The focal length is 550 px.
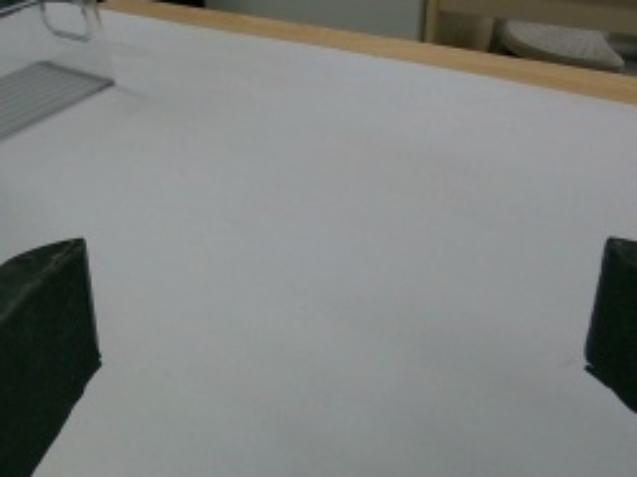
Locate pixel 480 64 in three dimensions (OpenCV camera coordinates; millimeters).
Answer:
(132, -142, 452)

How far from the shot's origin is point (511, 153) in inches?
12.08

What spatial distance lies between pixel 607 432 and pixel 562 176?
0.485 ft

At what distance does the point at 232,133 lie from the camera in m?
0.334

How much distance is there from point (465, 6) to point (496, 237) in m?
1.349

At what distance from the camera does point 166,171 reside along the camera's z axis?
0.304 metres

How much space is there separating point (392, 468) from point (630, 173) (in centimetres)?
20.7

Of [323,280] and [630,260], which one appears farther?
[323,280]

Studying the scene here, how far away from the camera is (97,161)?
31.4 centimetres

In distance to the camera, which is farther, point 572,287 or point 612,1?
point 612,1

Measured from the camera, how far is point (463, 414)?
18.5cm

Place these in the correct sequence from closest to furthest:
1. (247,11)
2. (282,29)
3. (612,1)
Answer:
1. (282,29)
2. (612,1)
3. (247,11)

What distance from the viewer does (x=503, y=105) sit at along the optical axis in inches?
13.79

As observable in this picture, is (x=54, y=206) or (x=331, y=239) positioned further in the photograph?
(x=54, y=206)

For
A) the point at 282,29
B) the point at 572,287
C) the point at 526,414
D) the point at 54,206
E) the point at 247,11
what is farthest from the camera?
the point at 247,11

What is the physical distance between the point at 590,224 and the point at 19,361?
25.1cm

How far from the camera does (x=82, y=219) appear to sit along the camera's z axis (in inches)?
10.69

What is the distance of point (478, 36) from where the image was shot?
1824mm

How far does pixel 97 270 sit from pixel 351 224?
11.8cm

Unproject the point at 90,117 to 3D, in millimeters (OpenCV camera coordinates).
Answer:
(-151, -80, 356)

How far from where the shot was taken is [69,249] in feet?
0.273

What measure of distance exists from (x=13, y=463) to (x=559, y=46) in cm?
197.9

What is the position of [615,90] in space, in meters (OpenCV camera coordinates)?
(0.216, -0.108, 0.407)
